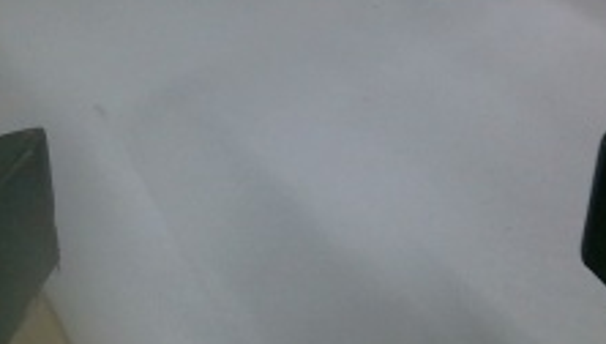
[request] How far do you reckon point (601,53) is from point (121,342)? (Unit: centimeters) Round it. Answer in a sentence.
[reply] The distance separating point (601,53) and point (121,342) is roughly 15 cm.
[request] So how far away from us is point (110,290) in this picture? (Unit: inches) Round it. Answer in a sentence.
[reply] The range from the camera to point (110,290) is 6 in.
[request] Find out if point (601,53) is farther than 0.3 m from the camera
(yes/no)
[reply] No.
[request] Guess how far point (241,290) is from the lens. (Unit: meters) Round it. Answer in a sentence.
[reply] The depth of point (241,290) is 0.14 m.
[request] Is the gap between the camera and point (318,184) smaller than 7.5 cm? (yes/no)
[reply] No.
